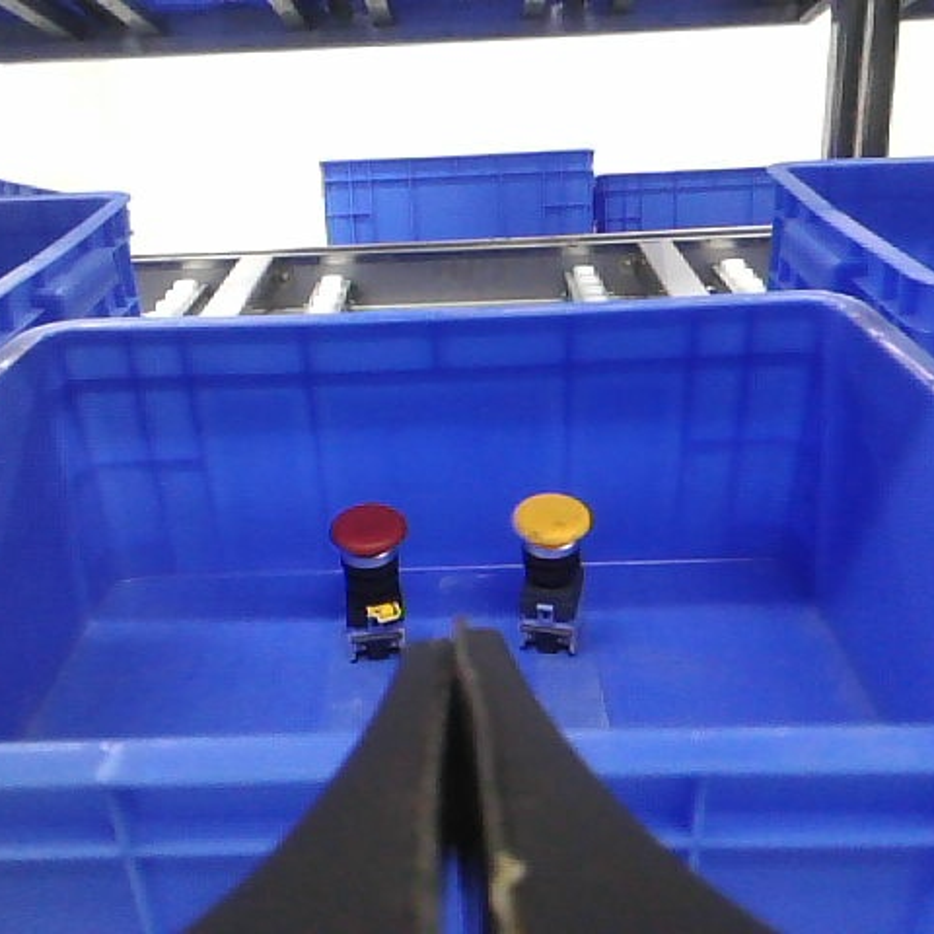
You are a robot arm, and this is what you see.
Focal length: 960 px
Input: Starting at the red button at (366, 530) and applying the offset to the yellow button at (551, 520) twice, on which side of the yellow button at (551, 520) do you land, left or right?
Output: right
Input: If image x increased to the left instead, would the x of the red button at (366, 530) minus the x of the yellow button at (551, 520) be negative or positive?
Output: positive
